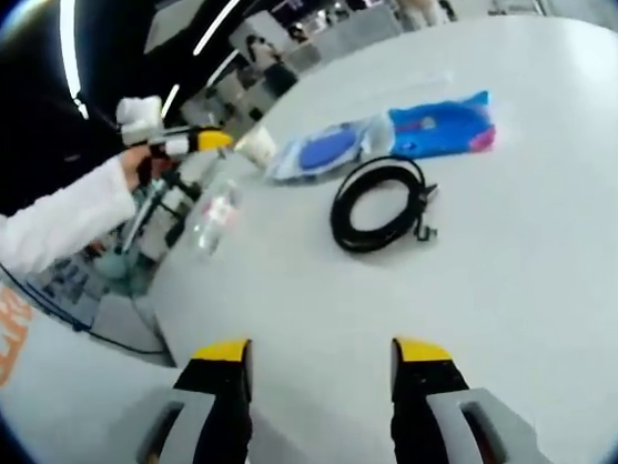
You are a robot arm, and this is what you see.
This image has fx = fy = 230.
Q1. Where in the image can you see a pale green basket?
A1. Not found

